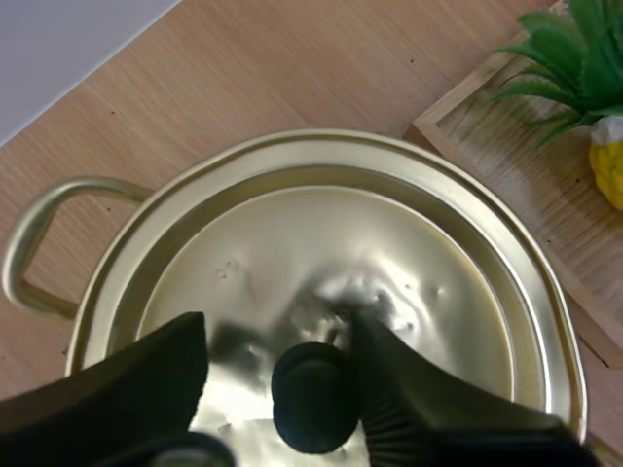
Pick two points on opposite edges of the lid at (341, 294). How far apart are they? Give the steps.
True span ≈ 16.0 cm
Endpoints: (78, 323), (551, 272)
Span in the image = √((551 - 78)² + (323 - 272)²) = 476 px
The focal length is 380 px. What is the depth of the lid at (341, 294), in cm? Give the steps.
Depth = focal length × true span / span in the image = 380 × 16.0 / 476 = 12.8 cm
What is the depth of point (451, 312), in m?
0.127
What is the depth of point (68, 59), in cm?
21.1
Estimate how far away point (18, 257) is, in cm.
11.6
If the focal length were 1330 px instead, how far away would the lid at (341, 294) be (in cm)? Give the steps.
Depth = focal length × true span / span in the image = 1330 × 16.0 / 476 = 44.7 cm
